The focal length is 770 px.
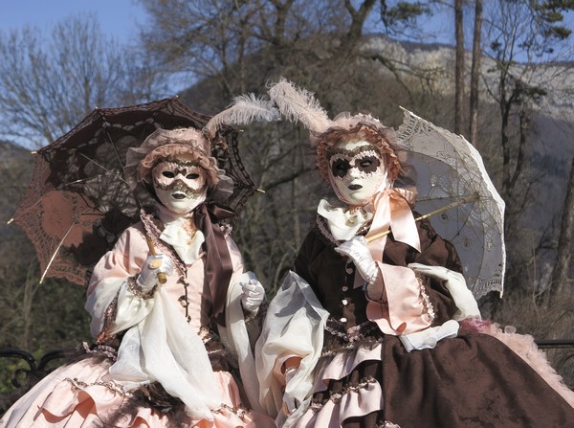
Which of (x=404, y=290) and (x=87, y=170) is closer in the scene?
(x=404, y=290)

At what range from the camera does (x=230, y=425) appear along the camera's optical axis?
10.7 feet

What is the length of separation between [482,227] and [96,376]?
181cm

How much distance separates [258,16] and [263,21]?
0.30ft

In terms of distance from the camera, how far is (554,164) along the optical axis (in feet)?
29.9

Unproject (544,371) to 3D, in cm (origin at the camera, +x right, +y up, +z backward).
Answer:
(103, -62, -305)

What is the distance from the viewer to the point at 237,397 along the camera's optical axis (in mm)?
3414

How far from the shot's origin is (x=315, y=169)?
12.1 feet

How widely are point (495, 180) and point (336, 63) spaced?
2609 millimetres

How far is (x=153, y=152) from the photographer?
11.6 ft

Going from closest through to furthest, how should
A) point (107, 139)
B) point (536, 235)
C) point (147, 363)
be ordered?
point (147, 363) < point (107, 139) < point (536, 235)

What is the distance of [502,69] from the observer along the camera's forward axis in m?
8.26

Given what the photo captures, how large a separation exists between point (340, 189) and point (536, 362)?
1.10 meters

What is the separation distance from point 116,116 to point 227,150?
0.57 m

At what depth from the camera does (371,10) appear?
35.9 ft

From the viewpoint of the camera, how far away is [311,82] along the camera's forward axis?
10062mm

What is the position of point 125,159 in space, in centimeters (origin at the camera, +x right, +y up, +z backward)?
(-82, 28, -388)

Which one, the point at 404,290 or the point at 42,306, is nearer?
the point at 404,290

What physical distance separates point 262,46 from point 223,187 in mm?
7111

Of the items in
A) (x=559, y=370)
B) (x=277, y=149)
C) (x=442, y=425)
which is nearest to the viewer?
(x=442, y=425)

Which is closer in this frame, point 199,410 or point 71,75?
point 199,410

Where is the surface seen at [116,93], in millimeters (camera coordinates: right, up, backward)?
(-2766, 1953, -12406)

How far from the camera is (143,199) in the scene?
3.87m
